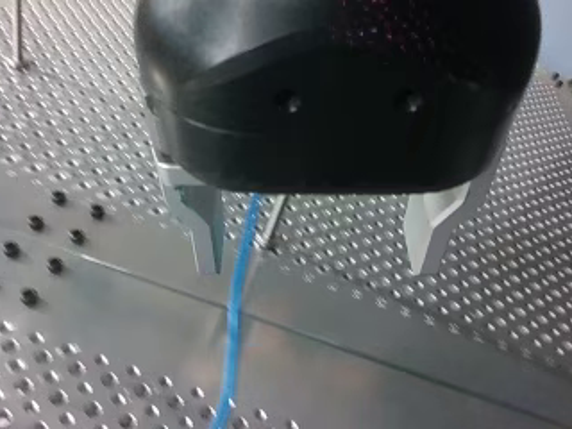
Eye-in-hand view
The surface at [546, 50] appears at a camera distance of 39.5 inches.
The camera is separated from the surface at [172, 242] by 15.9 inches.
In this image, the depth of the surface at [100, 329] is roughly 13.1 inches.
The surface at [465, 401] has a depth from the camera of 14.7 inches.
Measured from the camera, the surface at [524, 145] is 27.9 inches away.
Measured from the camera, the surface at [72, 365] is 12.2 inches away.
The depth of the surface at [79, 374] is 12.1 inches.
